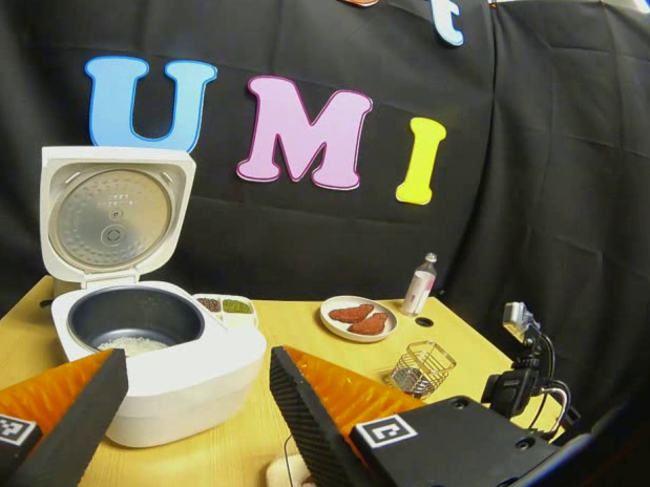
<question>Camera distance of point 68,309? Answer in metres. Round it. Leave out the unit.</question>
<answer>0.40</answer>
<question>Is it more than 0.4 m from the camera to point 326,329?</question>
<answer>Yes.</answer>
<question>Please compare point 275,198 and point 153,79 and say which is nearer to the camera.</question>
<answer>point 153,79</answer>
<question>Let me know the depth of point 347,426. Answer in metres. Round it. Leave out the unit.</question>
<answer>0.09</answer>
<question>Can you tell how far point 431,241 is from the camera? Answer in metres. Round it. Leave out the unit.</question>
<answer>1.17</answer>
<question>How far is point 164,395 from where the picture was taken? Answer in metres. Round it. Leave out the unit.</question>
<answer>0.29</answer>
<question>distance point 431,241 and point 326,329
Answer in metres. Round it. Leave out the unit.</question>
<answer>0.57</answer>
